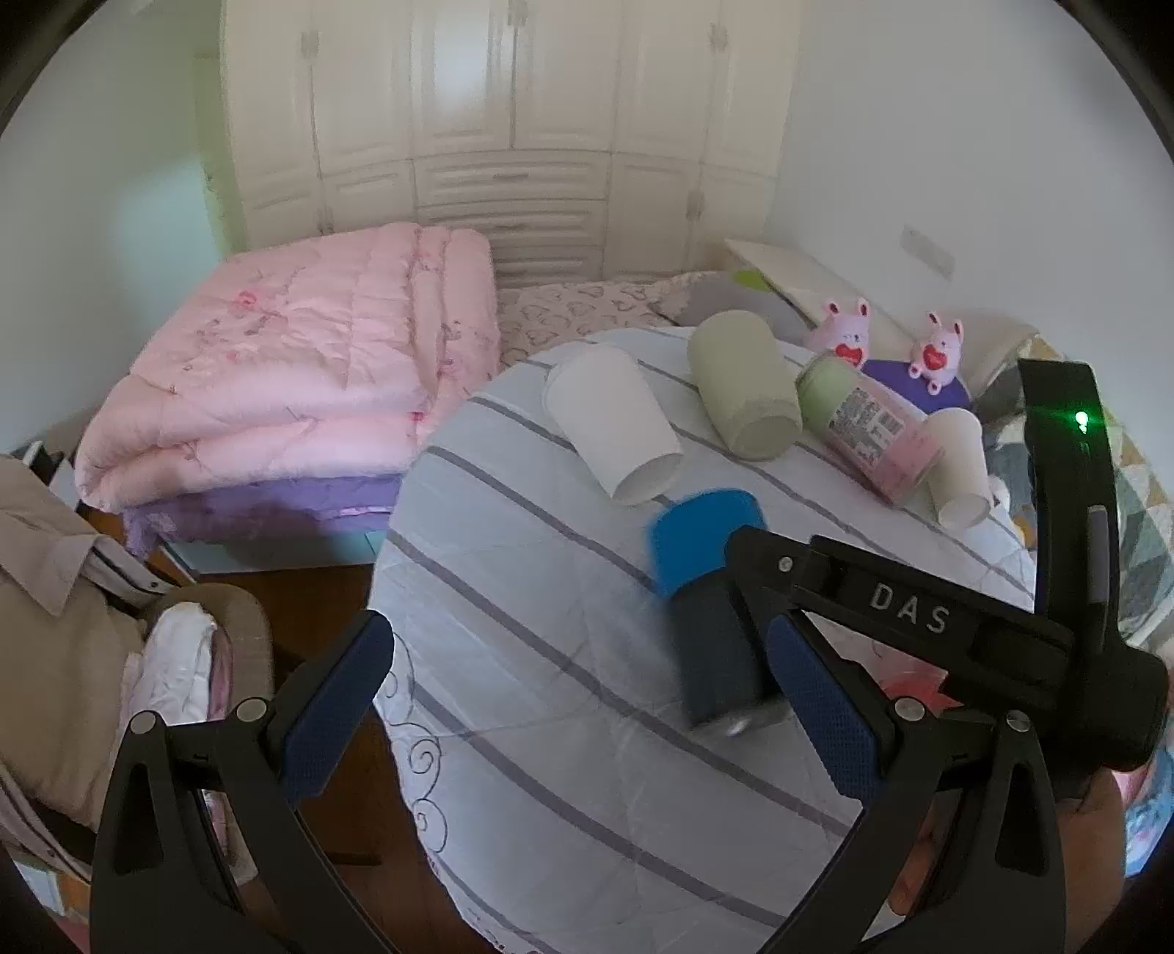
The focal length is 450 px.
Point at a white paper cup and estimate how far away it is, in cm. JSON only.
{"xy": [596, 395], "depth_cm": 27.2}
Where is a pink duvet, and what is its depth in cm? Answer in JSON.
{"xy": [320, 356], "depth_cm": 68.2}
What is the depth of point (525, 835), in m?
0.153
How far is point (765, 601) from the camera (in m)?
0.173
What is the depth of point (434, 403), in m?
0.738
